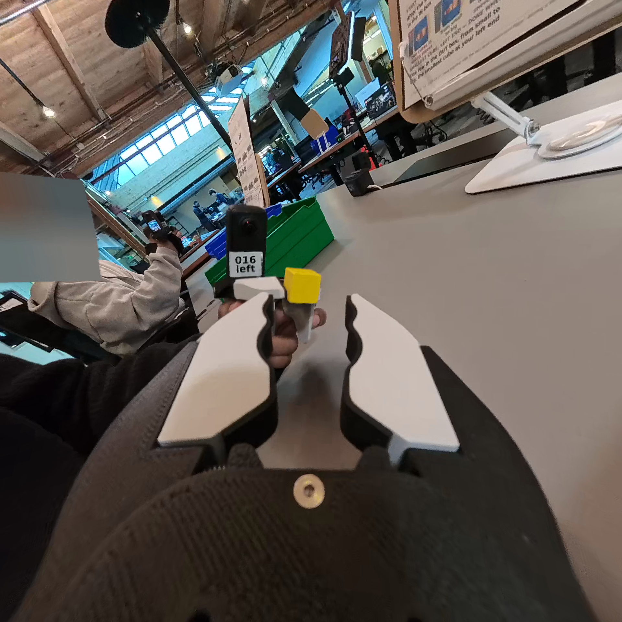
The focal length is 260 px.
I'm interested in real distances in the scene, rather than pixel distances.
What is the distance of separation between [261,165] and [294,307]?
1132 millimetres

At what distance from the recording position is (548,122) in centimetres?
41.1

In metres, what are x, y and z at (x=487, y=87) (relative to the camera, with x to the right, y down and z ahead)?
(0.194, -0.245, 0.287)

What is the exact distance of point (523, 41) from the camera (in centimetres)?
23.2

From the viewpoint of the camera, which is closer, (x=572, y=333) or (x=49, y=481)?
(x=572, y=333)

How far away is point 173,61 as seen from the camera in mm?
1544

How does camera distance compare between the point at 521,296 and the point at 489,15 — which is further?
the point at 489,15

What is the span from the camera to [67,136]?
4588 mm

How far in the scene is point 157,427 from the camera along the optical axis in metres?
0.07

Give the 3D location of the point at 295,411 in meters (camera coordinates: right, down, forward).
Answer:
(-0.016, 0.105, 0.273)

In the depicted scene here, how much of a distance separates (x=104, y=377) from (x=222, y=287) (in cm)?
27.8

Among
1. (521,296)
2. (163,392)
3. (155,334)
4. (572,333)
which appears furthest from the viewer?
(155,334)

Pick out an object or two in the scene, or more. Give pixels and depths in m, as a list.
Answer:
- light sweatshirt [114,303]: 0.910 m

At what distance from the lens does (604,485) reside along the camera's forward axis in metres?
0.12

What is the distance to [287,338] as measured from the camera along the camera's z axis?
0.868 feet

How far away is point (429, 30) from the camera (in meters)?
0.31

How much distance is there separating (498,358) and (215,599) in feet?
0.71

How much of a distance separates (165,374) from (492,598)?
8.6 cm
